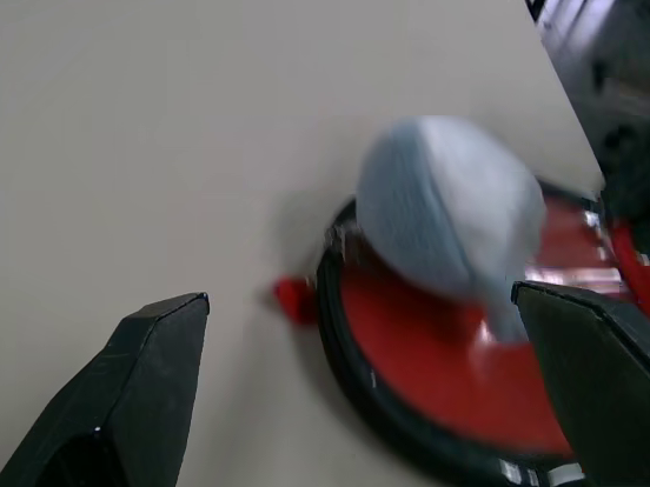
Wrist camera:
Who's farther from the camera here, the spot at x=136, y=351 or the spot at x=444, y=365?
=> the spot at x=444, y=365
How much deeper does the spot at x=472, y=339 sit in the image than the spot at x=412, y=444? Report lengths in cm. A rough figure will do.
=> roughly 3 centimeters
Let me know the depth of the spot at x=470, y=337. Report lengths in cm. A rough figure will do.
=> roughly 19 centimeters
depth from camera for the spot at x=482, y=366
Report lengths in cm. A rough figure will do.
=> roughly 19 centimeters
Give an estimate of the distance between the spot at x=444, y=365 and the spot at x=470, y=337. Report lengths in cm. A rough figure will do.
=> roughly 2 centimeters
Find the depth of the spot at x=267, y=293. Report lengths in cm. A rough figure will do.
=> roughly 20 centimeters
